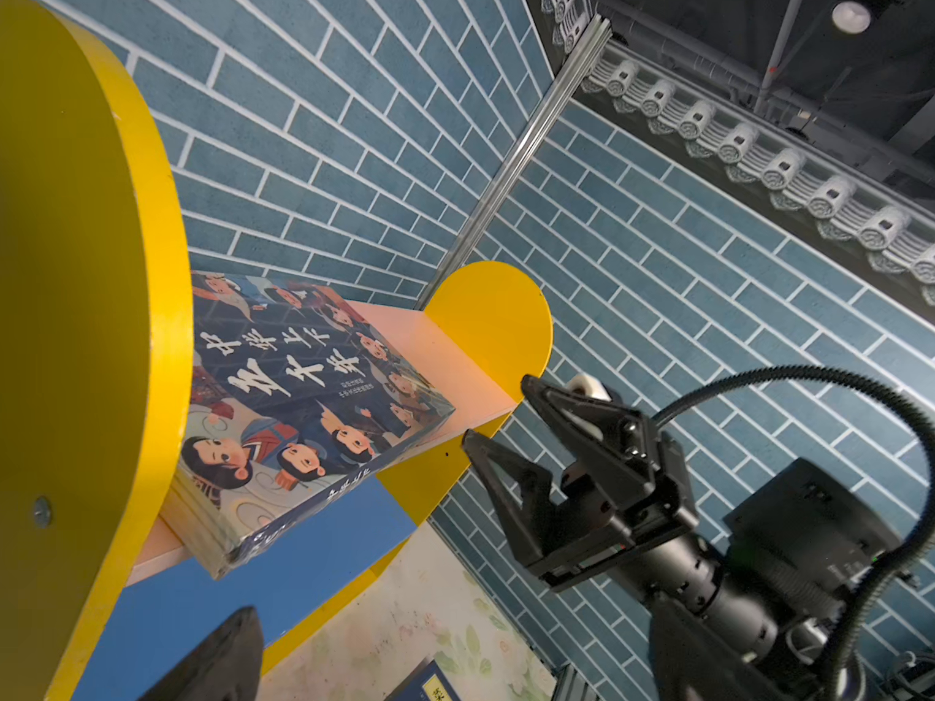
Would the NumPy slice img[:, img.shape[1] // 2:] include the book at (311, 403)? No.
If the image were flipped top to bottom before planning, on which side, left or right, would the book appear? Left.
